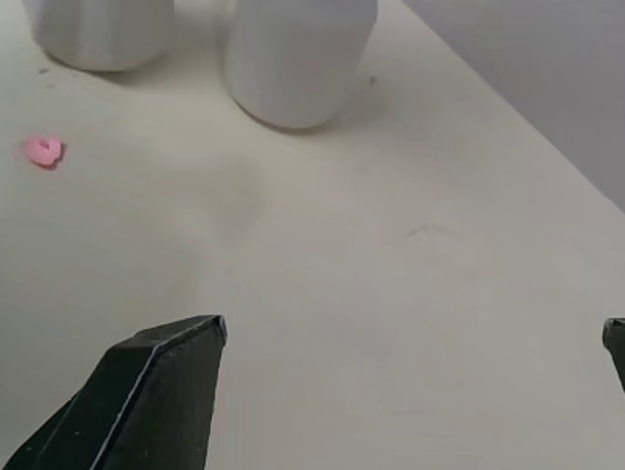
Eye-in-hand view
Question: What's the depth of the spot at pixel (310, 220) in this frame, in mm? A rough figure will do. Number only.
Answer: 351

Question: Is the spot at pixel (573, 189) more distant from the camera than 200 millimeters? Write 1 for yes and 0 for no.
Answer: 1

Question: Which one is closer up, the spot at pixel (423, 89) or the spot at pixel (285, 34)?
Answer: spot at pixel (285, 34)

Question: Depth of the spot at pixel (135, 132) from the viewer, in mm? A rough figure will do. Number only.
Answer: 346

Question: Along the optical axis, what's the offset from the spot at pixel (98, 51) to the spot at pixel (415, 170), in mm? A rough figure will do. Number only.
Answer: 58

Question: Let me check the distance from the spot at pixel (415, 170) to the spot at pixel (285, 34). In mm, please. A rough figure will do. Number only.
Answer: 125

Question: Quick check: how far is the spot at pixel (573, 189) from the spot at pixel (423, 89), in mm? A rough figure will do. Number only.
Answer: 131

